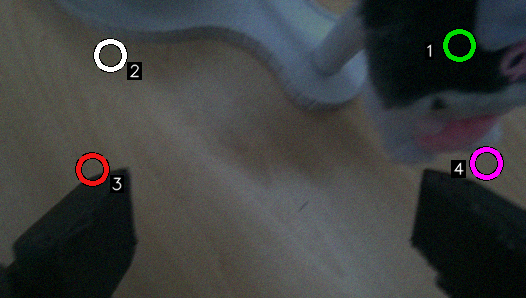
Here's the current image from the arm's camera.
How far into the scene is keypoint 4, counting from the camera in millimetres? The depth of keypoint 4 is 251 mm.
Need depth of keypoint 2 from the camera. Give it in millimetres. Seen from the camera, keypoint 2 lies at a depth of 215 mm.
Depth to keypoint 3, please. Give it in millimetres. Looking through the camera, keypoint 3 is about 201 mm away.
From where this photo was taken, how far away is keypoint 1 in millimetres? From the lens, keypoint 1 is about 107 mm away.
